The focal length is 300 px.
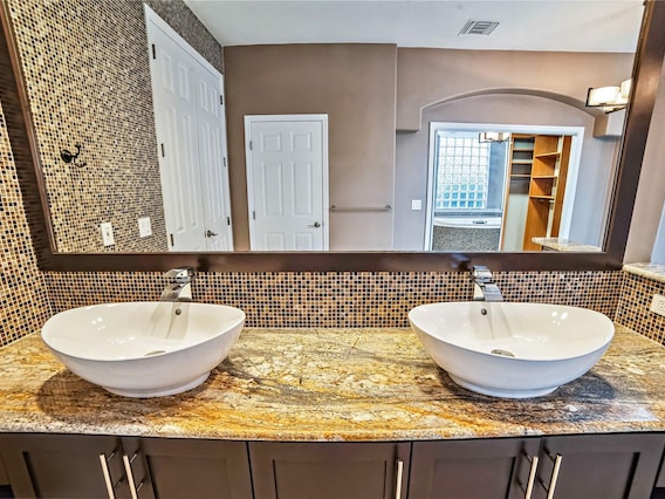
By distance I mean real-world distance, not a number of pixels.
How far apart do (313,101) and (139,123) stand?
0.72 metres

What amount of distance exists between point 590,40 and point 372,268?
1.19 meters

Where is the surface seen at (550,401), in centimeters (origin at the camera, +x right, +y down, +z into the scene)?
(59, 41, 80)

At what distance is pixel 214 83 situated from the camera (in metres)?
1.24

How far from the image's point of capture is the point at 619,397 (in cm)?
80

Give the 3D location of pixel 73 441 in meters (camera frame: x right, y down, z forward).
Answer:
(-0.66, 0.49, 0.79)

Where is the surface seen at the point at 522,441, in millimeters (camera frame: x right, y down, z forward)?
(478, 480, 738)

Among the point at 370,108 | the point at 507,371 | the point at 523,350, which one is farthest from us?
the point at 370,108

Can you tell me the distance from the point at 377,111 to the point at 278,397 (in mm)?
1117

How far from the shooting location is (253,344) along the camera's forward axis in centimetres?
115

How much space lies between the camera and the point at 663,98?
41.9 inches

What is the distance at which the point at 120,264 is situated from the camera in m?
1.27

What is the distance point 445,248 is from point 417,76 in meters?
0.71

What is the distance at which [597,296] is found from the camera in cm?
121

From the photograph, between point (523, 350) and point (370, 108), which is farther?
point (370, 108)

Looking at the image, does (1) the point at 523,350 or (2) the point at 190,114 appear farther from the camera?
(2) the point at 190,114

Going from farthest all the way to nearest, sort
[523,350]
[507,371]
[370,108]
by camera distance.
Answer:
[370,108] → [523,350] → [507,371]

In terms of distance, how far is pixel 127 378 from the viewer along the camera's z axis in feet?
2.48

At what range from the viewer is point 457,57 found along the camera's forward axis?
3.86 ft

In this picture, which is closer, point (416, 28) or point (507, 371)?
point (507, 371)

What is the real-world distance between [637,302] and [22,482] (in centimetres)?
210

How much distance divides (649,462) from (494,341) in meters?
0.46

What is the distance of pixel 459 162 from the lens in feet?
4.07
